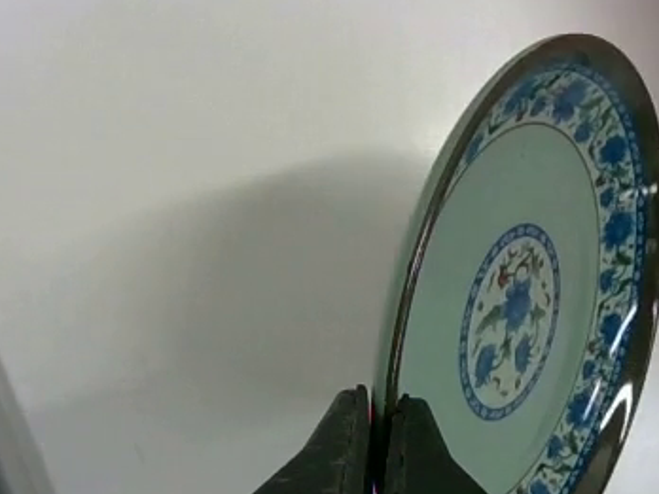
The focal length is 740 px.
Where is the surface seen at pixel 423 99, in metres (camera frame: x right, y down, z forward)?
(0.039, -0.061, 0.313)

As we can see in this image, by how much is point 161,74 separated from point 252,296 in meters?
0.09

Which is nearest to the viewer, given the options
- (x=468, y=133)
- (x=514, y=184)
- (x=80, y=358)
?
(x=468, y=133)

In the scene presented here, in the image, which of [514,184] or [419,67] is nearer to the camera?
[514,184]

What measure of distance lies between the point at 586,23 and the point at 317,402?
199mm

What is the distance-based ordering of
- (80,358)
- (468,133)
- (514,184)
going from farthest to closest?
(80,358) > (514,184) > (468,133)

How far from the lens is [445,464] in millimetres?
100

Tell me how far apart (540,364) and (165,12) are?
0.659ft

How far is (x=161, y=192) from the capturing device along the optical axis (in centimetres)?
30.4

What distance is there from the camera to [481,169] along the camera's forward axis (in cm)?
17.4

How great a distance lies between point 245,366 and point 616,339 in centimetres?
15.0

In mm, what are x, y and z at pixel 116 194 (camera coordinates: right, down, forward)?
(-81, -20, 303)

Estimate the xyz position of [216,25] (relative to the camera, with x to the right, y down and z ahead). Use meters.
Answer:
(-0.043, -0.086, 0.308)

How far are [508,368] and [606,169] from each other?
0.07m

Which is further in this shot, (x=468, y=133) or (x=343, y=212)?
(x=343, y=212)

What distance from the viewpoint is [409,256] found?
147 mm

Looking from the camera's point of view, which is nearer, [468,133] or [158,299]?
[468,133]

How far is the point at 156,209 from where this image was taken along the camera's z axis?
304 millimetres

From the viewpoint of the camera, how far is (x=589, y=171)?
8.07 inches

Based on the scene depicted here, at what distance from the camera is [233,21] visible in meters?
0.31

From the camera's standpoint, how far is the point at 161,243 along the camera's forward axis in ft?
0.99

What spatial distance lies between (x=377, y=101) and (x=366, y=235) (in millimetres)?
55

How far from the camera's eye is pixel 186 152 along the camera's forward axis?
1.001 ft
